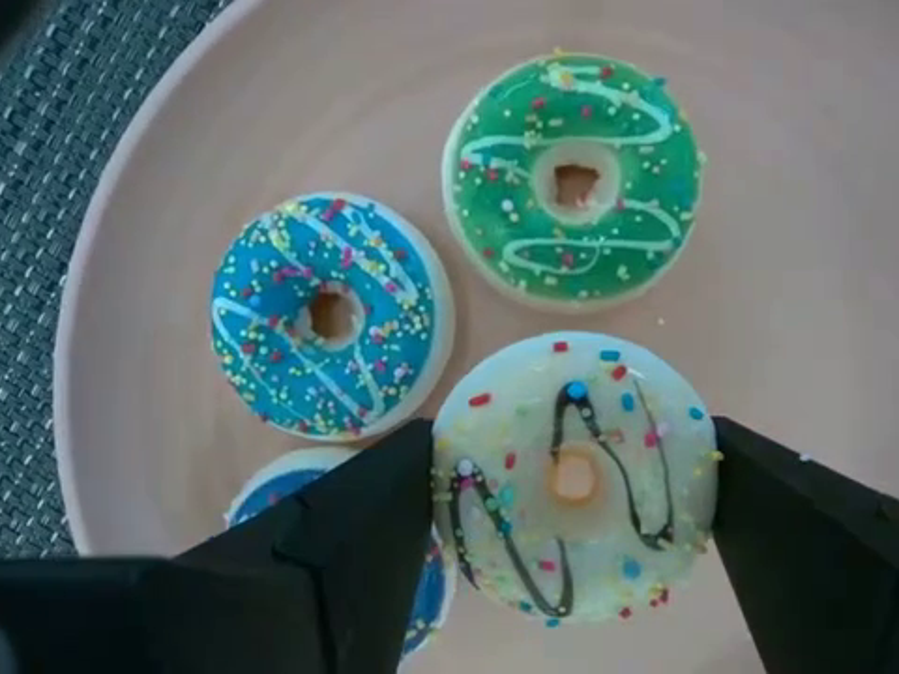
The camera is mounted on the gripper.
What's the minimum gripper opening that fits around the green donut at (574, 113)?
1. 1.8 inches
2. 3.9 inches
1
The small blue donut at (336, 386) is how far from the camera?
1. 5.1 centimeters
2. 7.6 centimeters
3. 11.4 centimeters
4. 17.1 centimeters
3
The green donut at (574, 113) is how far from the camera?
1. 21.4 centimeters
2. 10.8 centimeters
2
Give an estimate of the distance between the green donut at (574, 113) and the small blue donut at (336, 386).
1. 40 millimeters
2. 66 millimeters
2
